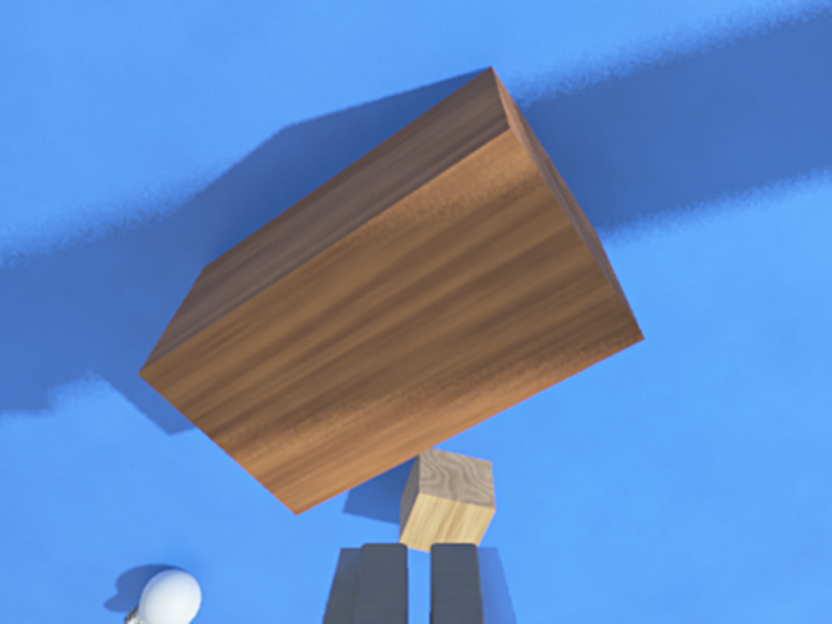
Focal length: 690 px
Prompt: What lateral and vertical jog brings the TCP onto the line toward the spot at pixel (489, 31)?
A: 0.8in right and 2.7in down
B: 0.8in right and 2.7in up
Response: B

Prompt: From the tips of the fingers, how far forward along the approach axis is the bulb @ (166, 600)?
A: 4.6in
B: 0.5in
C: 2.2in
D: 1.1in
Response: A

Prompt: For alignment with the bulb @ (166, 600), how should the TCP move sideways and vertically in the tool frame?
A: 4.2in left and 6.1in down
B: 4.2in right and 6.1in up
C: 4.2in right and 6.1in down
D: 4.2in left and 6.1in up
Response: A

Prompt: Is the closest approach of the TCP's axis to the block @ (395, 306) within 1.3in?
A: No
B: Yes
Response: B

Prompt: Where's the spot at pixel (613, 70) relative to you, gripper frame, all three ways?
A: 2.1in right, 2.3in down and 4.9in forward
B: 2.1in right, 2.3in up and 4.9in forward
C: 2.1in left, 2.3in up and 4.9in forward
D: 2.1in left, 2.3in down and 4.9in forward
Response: B

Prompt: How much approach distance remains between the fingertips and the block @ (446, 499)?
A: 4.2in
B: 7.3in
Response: A

